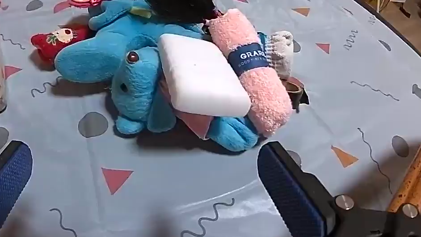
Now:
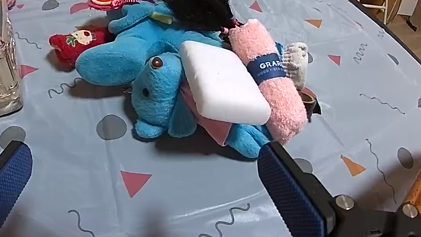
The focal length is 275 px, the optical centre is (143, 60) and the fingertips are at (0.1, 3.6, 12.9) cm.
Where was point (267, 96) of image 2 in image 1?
[248, 87]
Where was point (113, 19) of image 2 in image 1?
[93, 16]
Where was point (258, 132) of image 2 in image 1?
[241, 124]
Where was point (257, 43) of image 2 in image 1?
[237, 33]
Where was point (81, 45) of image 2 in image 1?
[61, 44]
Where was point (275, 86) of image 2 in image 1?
[257, 76]
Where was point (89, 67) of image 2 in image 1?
[67, 64]
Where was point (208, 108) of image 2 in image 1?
[183, 101]
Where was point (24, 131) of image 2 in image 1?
[8, 131]
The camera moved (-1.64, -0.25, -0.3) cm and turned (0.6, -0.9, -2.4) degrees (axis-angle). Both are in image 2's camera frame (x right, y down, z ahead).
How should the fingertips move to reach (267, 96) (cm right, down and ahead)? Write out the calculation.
Match in image 1: (248, 87)
Lens distortion: too large to triangulate
Estimated depth ≈ 22.0 cm
Right of the camera ≈ 10.7 cm
Down from the camera ≈ 3.1 cm
Offset = (right, down, depth) - fingertips = (10.7, 3.1, 22.0) - (0.1, 3.6, 12.9) = (10.6, -0.5, 9.1) cm
Is that point where the fingertips would close? no
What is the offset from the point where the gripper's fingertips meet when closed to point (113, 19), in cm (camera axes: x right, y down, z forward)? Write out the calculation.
Match in image 1: (93, 16)
Lens distortion: small
Without the rotation = (93, 16) rotated by (-0.6, 0.9, 2.4) degrees = (99, 17)
Disparity in x = 99 - 113 = -14 px
Pixels from centre = 99 - 143 = -44 px
Depth = (focal length · move right - pixels from centre · move ahead) / disparity = (275 · (-1.64) - (-44) · (-0.3)) / (-14) = (-451 - 13.2) / (-14) = -464.2 / (-14) = 33.2 cm
Right of the camera = (x - centre x) · depth / focal length = (113 - 143) · 33.2 / 275 = -3.6 cm
Down from the camera = (y - centre y) · depth / focal length = (19 - 60) · 33.2 / 275 = -4.9 cm
Offset = (right, down, depth) - fingertips = (-3.6, -4.9, 33.2) - (0.1, 3.6, 12.9) = (-3.7, -8.5, 20.3) cm
Is that point where the fingertips would close? no
